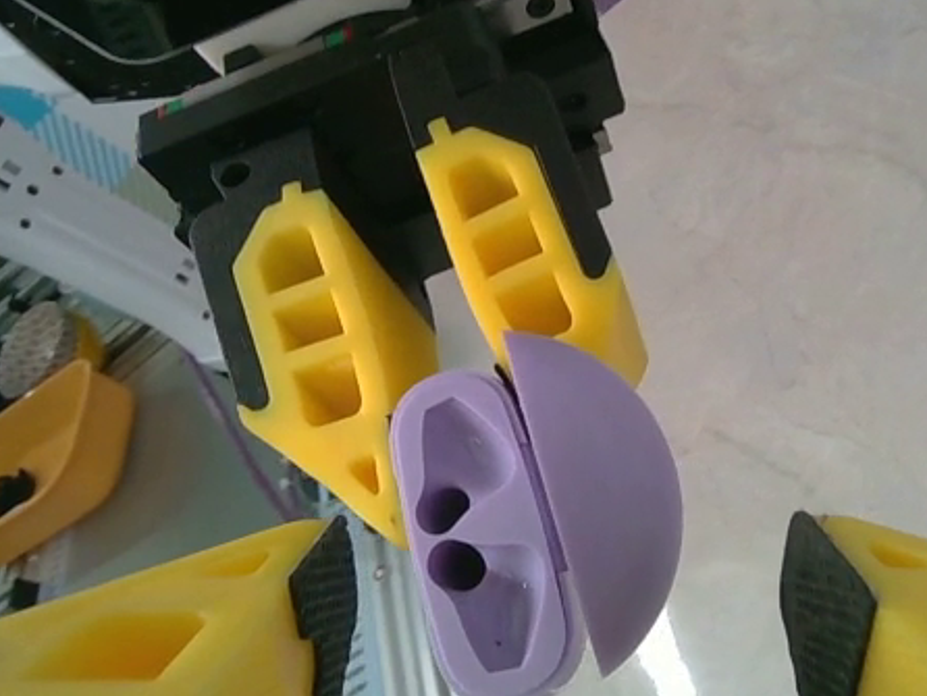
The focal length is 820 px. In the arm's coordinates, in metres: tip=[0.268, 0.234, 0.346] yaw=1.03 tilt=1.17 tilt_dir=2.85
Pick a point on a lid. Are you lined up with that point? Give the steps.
Lid: pixel (597, 443)
Going straight down, the gripper lands at: (600, 578)
Gap right in the image: about 0.002 m
Gap up in the image: about 0.015 m
Image right, in the arm's axes = (cos(yaw), sin(yaw)) = (cos(1.03), sin(1.03)) = (0.515, 0.857)
Image up, in the arm's axes = (-sin(yaw), cos(yaw)) = (-0.857, 0.515)
Move = gap right * image right + gap up * image up = 0.002 * (0.515, 0.857) + 0.015 * (-0.857, 0.515) = (-0.012, 0.009) m
New position = tip + move = (0.268, 0.234) + (-0.012, 0.009) = (0.256, 0.243) m
Length of the move = sqrt((-0.012)^2 + 0.009^2) = 0.015 m
Lined up (within 0.02 m)? 0.015 < 0.02, so yes
